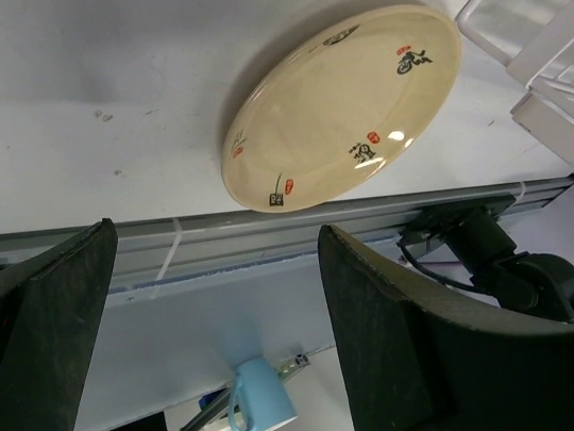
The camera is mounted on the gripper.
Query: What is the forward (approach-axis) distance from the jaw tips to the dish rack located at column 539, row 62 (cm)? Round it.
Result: 9 cm
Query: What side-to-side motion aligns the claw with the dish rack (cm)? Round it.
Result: Right 15 cm
